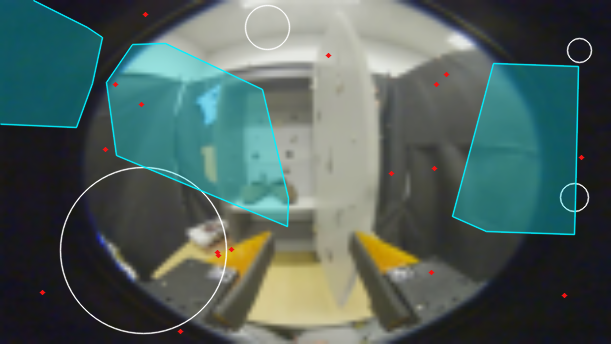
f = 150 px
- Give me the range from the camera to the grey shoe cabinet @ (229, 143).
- 58.7 cm
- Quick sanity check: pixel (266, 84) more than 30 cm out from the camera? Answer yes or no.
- yes
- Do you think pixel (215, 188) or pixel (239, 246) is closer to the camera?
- pixel (239, 246)
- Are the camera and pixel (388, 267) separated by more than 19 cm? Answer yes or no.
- no
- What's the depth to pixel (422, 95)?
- 70.4 cm
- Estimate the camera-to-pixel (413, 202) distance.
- 99.0 cm
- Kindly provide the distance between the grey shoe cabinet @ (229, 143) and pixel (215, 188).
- 56.1 cm
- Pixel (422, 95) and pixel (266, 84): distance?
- 101.0 cm
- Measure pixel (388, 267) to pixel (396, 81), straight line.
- 144.9 cm
